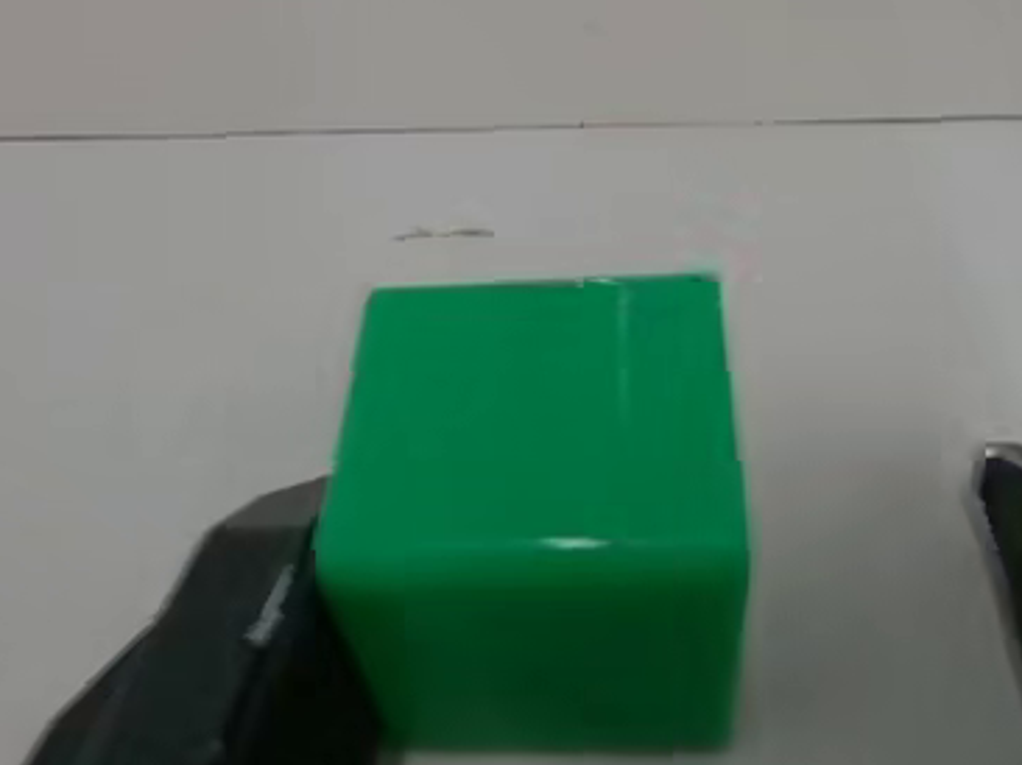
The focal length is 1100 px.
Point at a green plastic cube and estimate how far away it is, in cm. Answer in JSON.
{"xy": [534, 509], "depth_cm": 7.4}
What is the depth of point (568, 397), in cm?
8.0
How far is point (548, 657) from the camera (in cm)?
8.0
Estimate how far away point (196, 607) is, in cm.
7.3
